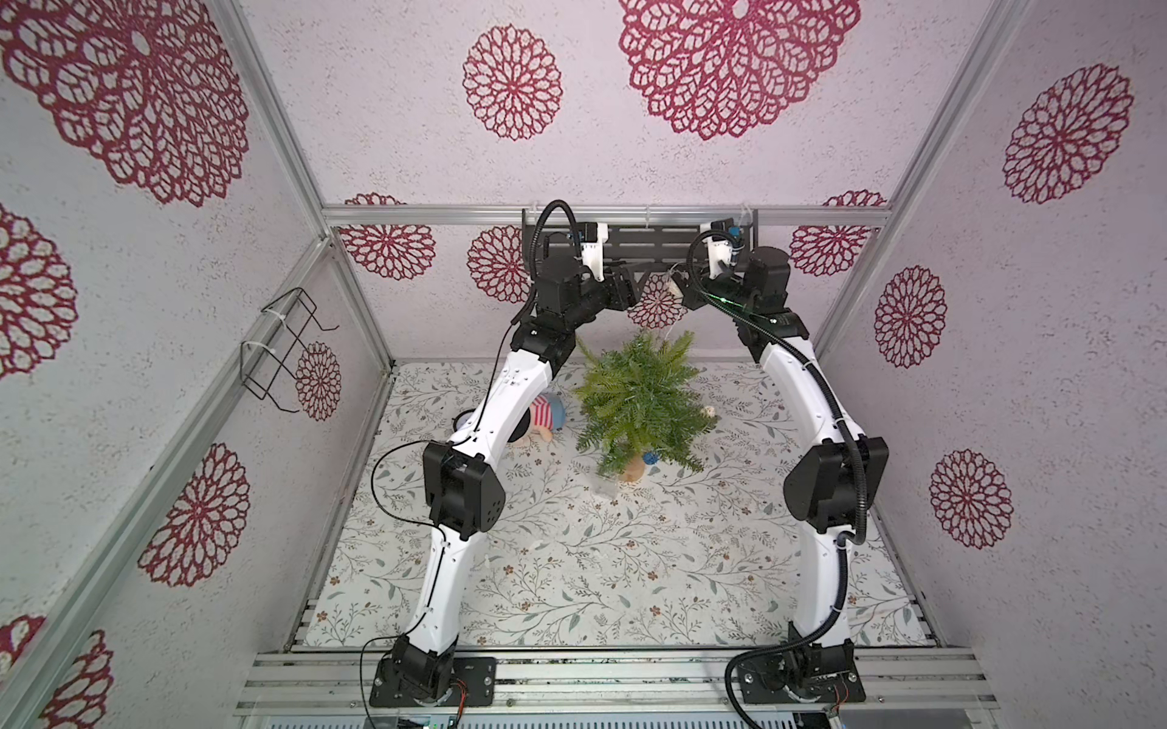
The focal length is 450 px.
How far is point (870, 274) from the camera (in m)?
1.04
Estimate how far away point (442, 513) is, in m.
0.62
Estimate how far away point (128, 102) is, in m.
0.56
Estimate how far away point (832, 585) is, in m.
0.62
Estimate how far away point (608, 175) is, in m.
0.90
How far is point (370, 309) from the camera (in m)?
1.14
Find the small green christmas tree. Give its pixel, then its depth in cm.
(639, 400), 76.4 cm
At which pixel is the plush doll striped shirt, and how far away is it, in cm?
(547, 411), 104.7 cm
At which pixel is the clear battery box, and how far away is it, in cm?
(598, 485), 96.2 cm
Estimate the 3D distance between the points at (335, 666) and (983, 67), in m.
1.48
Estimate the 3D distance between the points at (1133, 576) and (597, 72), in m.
1.04
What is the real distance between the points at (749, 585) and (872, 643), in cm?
21.8
